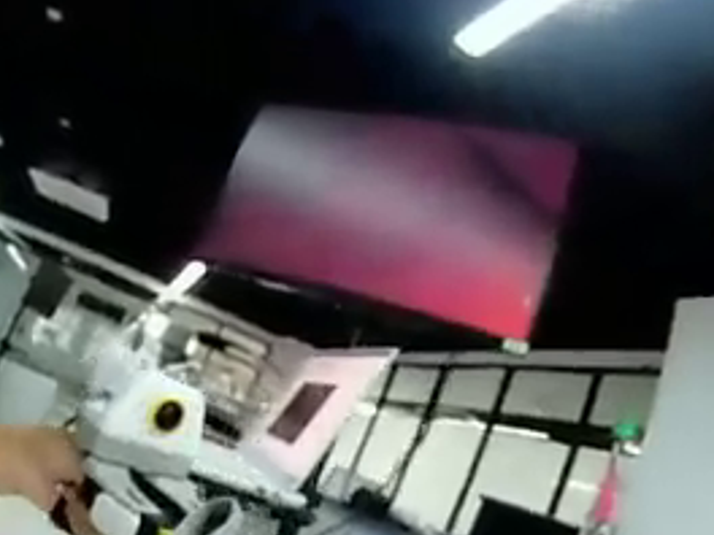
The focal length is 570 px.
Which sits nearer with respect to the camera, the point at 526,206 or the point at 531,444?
the point at 526,206

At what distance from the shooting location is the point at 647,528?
2408 millimetres

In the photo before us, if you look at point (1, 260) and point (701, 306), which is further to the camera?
point (1, 260)

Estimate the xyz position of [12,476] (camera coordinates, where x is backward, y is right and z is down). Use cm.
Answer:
(-34.3, -25.2, 14.3)

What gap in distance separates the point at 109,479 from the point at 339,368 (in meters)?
0.618

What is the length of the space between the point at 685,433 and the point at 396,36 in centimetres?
234.6

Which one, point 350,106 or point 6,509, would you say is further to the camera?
point 350,106

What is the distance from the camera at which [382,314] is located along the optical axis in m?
0.861

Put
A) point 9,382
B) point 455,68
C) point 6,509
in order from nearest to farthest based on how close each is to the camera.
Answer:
point 6,509, point 455,68, point 9,382

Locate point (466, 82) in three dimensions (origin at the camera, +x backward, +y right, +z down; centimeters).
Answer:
(-249.7, 50.8, -86.1)

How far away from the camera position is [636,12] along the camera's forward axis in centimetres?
177.7

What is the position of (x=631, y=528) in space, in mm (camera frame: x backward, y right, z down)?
(-2471, 1458, 1200)

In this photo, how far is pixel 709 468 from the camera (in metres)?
2.357

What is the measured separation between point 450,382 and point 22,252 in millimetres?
4588

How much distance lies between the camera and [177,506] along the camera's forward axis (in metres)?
0.327

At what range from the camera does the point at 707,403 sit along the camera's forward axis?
2561 mm

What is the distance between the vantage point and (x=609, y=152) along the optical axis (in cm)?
250.2

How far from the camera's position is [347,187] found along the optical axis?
0.964 meters

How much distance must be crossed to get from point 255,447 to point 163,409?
2.056 ft

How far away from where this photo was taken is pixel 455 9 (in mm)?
2139

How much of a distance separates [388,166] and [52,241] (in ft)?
18.979

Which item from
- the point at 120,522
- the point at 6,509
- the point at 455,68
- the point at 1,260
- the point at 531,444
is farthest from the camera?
the point at 1,260

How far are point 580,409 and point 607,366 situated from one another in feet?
1.301
